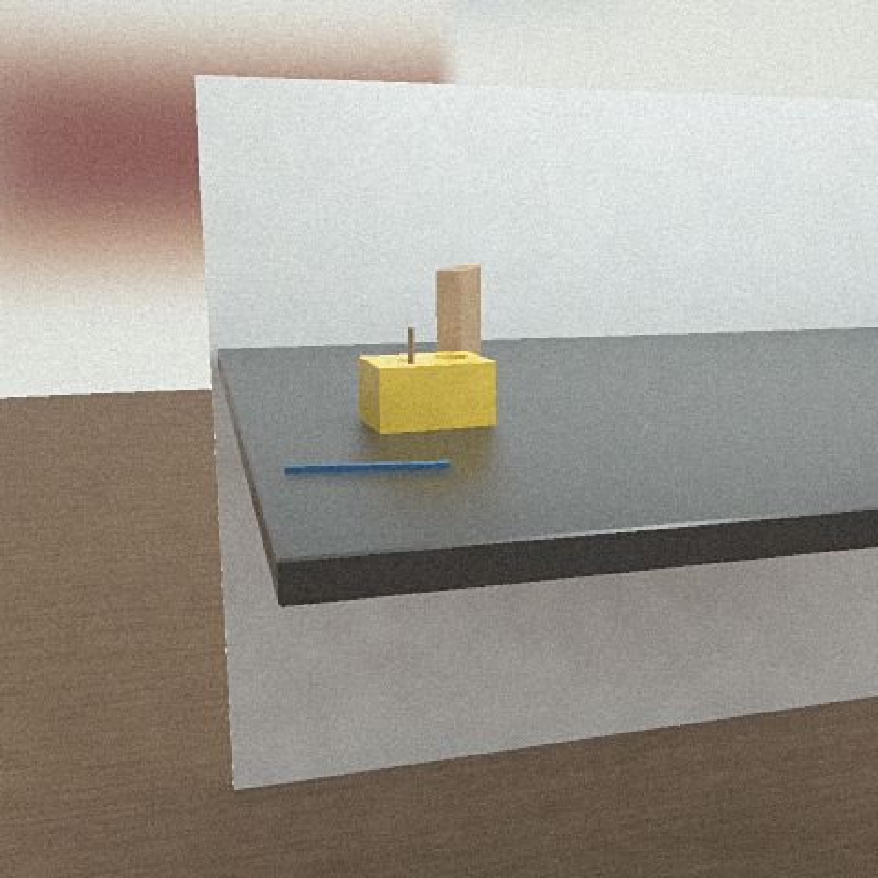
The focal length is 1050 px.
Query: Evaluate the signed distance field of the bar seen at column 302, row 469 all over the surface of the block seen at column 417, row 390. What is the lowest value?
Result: Roughly 12.9 centimeters
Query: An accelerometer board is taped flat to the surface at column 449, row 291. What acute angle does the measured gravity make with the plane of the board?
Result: Roughly 0 degrees
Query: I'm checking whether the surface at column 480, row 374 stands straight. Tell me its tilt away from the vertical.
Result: Roughly 0 degrees
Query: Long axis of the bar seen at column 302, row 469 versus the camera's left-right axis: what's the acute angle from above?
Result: Roughly 4 degrees
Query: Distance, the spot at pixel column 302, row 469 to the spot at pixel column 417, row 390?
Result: Roughly 17.8 centimeters
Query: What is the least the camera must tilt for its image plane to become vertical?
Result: Roughly 12 degrees
